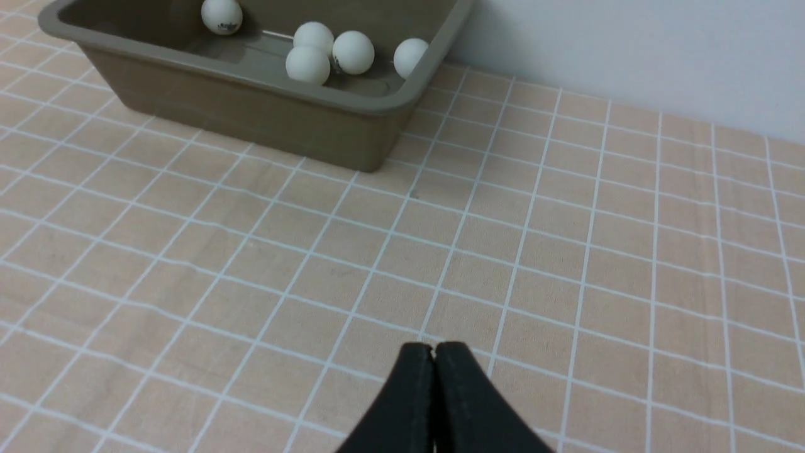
1. Width of the smooth round white ball at pixel (353, 49) greater than 2 cm?
Yes.
